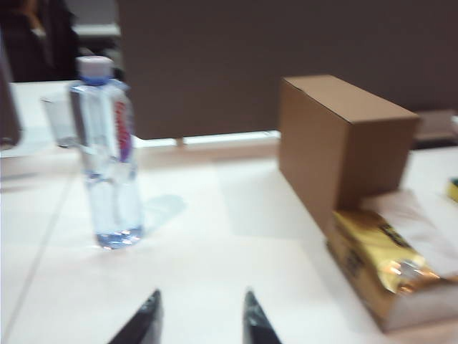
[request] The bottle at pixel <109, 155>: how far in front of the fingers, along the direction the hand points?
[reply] Roughly 26.5 cm.
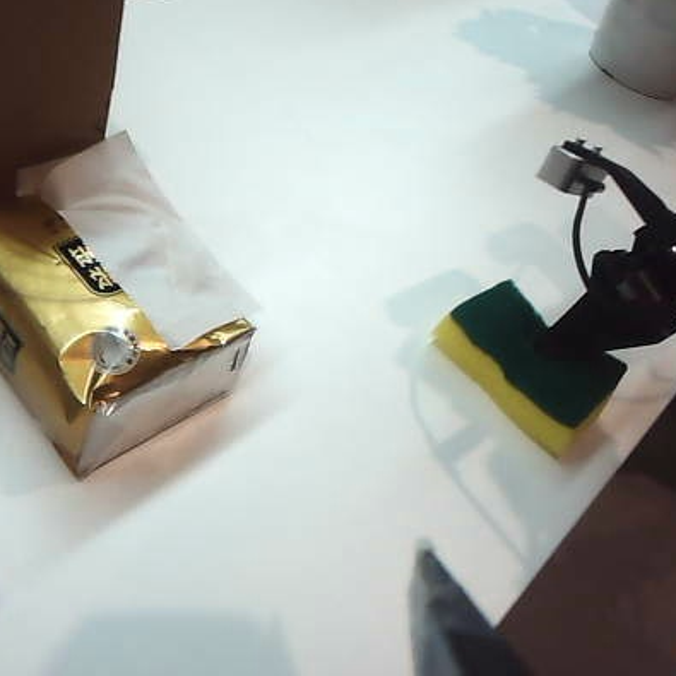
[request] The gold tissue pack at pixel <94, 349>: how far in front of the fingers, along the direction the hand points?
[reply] Roughly 22.4 cm.
